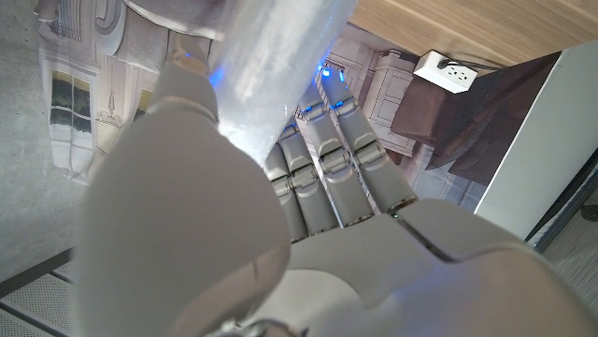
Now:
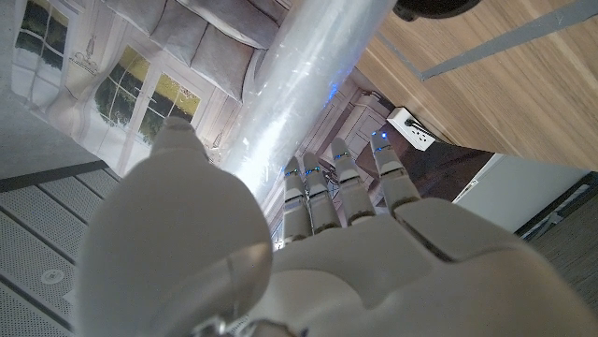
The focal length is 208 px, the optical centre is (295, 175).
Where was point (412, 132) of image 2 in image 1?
[448, 74]
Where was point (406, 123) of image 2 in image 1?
[440, 65]
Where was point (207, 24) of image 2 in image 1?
[211, 42]
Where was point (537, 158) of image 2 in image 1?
out of view
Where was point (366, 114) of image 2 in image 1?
[390, 75]
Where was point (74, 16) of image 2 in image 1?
[92, 79]
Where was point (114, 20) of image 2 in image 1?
[126, 70]
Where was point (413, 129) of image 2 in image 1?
[449, 70]
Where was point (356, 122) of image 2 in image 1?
[381, 87]
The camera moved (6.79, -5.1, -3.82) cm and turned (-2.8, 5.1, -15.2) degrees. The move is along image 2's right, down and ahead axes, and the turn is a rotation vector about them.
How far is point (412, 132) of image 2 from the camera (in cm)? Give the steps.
In image 1: (448, 74)
Lens distortion: small, but non-square pixels can throw off triangulation
Estimated depth ≈ 64.8 cm
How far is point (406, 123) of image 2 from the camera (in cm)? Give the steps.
In image 1: (440, 65)
Lens distortion: small, but non-square pixels can throw off triangulation
Estimated depth ≈ 62.8 cm
